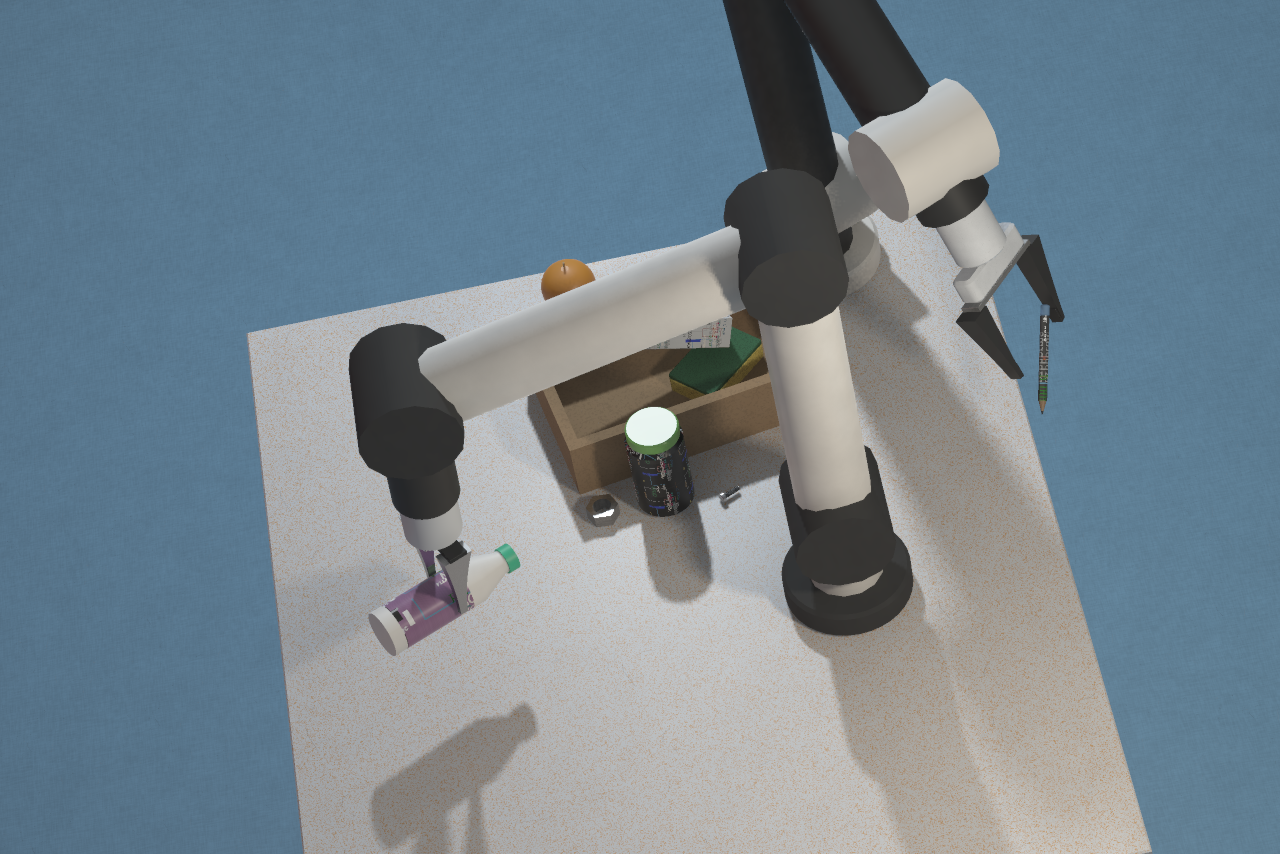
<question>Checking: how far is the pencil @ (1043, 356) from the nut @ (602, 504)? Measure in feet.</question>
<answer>About 1.8 ft</answer>
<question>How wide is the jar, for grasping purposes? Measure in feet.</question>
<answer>About 0.2 ft</answer>
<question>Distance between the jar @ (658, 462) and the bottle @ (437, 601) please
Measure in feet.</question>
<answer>About 1.0 ft</answer>
